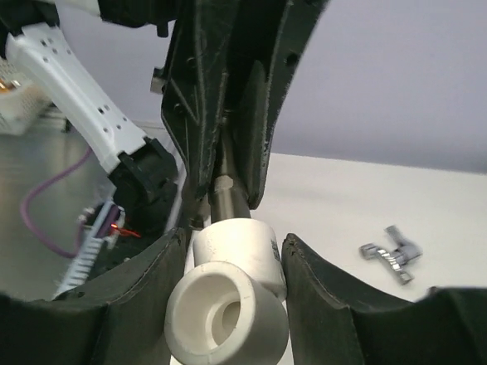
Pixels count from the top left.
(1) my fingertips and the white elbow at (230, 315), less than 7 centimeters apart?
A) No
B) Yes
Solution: B)
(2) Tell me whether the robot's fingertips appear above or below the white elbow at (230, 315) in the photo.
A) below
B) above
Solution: B)
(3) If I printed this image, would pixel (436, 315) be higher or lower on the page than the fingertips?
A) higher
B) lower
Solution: B)
